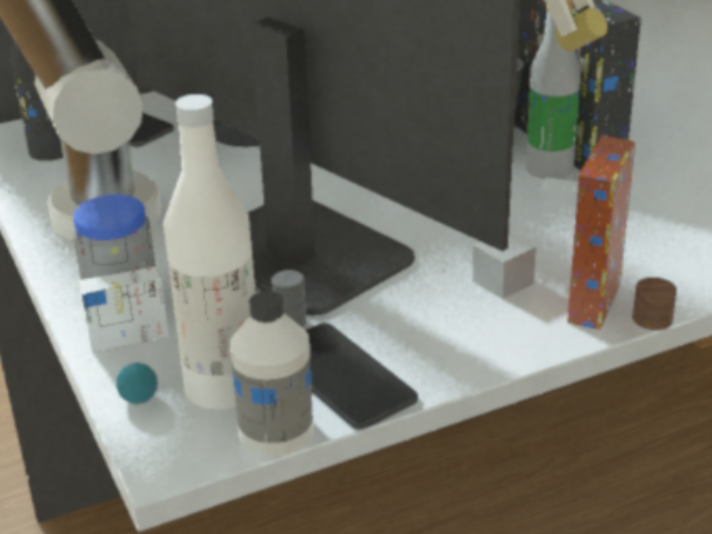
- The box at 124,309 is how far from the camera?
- The camera's distance to the box at 124,309 comes out to 4.0 feet.
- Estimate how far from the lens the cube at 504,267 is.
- From the lens, the cube at 504,267 is about 4.1 feet away.
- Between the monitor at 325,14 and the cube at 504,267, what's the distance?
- The actual distance between the monitor at 325,14 and the cube at 504,267 is close to 1.1 feet.
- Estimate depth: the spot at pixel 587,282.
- In camera coordinates, the spot at pixel 587,282 has a depth of 4.0 feet.
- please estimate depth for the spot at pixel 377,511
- From where the picture was taken, the spot at pixel 377,511 is about 6.9 feet away.
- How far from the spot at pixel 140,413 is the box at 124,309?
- Taking depth into account, the box at 124,309 and the spot at pixel 140,413 are 0.4 feet apart.
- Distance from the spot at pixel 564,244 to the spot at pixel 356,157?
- From the spot at pixel 356,157 to the spot at pixel 564,244 it is 1.0 feet.
